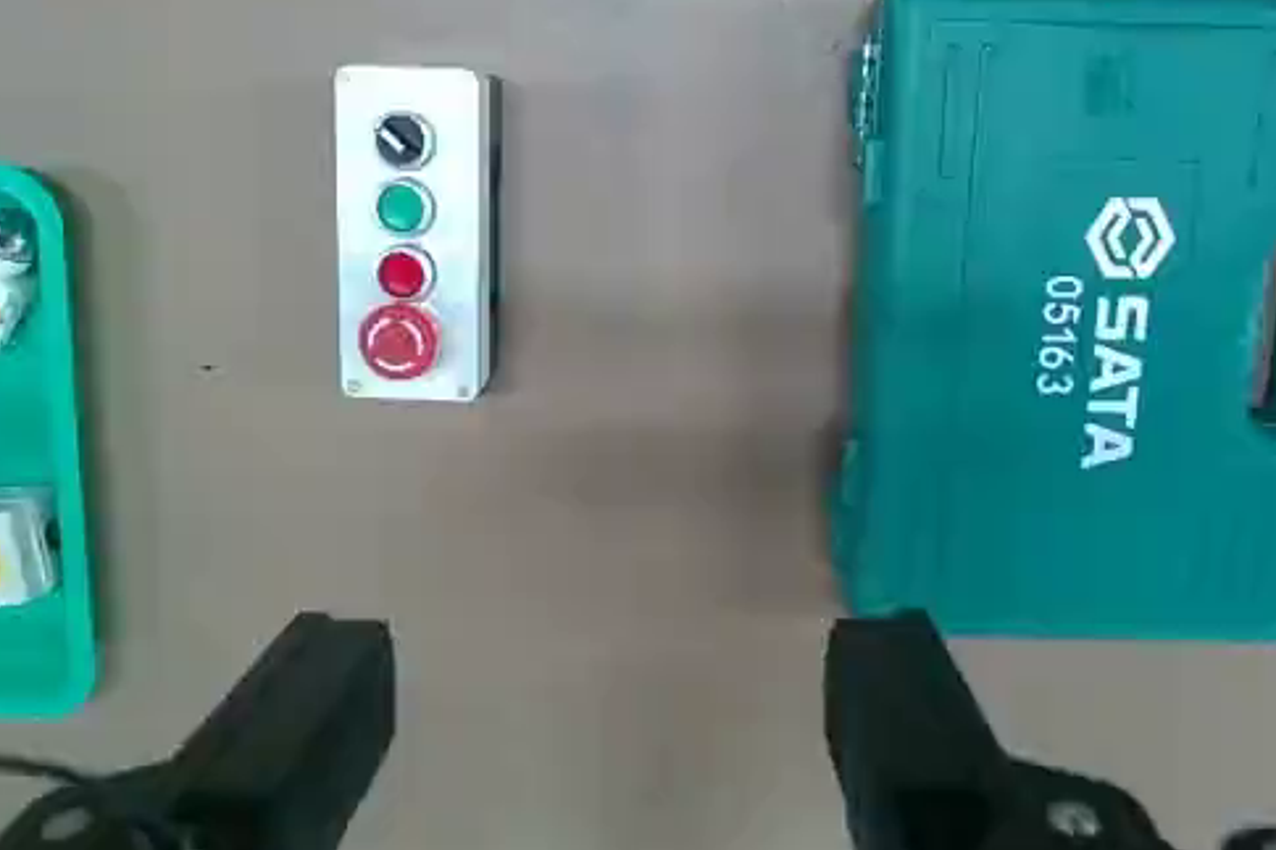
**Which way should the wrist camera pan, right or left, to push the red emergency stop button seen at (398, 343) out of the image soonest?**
Right

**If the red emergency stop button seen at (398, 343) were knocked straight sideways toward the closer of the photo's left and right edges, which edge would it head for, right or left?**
Left

